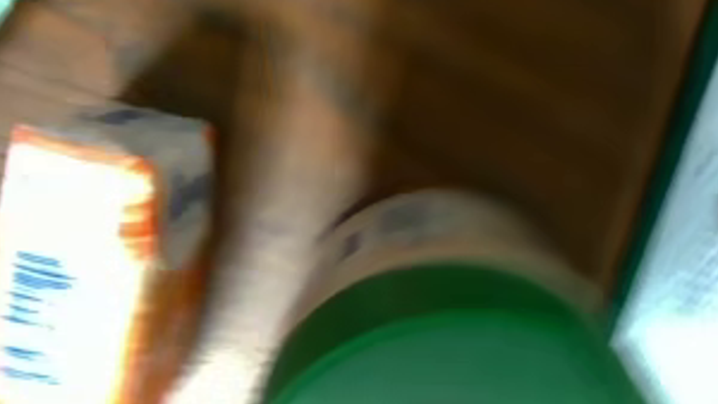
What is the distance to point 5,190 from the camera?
0.431 ft

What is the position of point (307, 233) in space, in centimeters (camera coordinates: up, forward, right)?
(-0.7, 18.3, -1.2)

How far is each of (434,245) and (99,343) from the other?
0.061 metres

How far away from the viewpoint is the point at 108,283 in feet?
0.435

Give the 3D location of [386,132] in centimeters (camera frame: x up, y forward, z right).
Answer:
(1.6, 17.8, 0.7)

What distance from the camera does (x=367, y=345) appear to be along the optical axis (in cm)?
10.0

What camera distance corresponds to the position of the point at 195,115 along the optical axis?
17.9 centimetres

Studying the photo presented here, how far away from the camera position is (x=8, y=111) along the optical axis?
0.591 ft

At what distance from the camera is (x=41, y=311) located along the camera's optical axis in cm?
13.4

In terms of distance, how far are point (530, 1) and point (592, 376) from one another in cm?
10.0

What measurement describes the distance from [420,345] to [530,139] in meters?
0.090

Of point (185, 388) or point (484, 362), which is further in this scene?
point (185, 388)

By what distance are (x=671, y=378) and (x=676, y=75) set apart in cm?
7.0

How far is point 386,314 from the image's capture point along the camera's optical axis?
102mm

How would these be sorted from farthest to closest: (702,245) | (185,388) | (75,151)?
1. (185,388)
2. (702,245)
3. (75,151)

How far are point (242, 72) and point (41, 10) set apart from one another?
0.149ft

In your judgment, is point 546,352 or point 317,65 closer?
point 546,352

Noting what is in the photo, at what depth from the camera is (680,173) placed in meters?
0.169

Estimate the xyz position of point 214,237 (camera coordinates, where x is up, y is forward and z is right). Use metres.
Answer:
(-0.009, 0.184, -0.033)

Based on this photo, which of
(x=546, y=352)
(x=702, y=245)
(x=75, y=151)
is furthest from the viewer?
(x=702, y=245)

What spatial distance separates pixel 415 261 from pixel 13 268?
0.069 meters

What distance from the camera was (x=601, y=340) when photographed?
3.90 inches

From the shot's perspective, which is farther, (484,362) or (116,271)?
(116,271)
